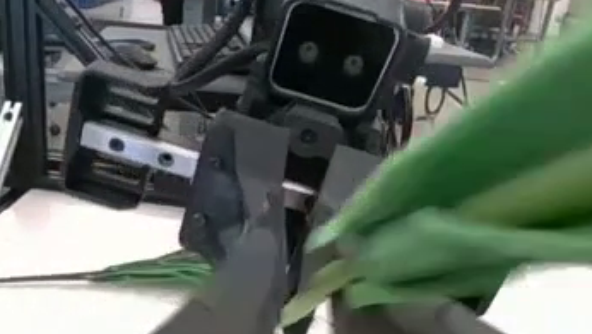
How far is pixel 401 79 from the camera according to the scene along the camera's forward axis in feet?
0.748

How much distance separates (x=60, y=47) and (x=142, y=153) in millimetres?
484

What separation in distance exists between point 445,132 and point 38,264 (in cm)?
50.7

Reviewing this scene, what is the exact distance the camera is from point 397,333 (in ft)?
0.223

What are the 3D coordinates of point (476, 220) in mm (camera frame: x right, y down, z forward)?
(23, 7, 75)

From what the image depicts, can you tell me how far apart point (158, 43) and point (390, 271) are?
1204mm

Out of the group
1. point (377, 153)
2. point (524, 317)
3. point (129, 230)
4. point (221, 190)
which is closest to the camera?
point (221, 190)

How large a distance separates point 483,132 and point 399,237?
19 millimetres

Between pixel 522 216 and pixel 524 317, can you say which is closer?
pixel 522 216

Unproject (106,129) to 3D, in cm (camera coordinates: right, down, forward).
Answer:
(-7.6, -1.5, 21.5)

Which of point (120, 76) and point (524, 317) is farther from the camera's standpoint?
point (524, 317)

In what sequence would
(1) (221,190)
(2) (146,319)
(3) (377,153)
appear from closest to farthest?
(1) (221,190) < (3) (377,153) < (2) (146,319)

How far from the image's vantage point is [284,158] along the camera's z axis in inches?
7.97

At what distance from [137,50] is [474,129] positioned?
108.3 cm

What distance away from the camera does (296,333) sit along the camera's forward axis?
159 mm

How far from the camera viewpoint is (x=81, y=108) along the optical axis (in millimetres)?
210

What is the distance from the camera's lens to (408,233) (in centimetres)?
7.8

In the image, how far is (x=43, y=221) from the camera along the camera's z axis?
574 millimetres

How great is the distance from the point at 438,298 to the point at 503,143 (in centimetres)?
2.3

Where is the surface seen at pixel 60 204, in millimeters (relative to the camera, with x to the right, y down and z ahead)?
(-272, 43, 616)

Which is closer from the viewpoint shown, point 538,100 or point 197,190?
point 538,100

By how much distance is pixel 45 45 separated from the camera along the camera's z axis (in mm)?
589

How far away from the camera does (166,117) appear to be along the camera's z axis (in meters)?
0.231
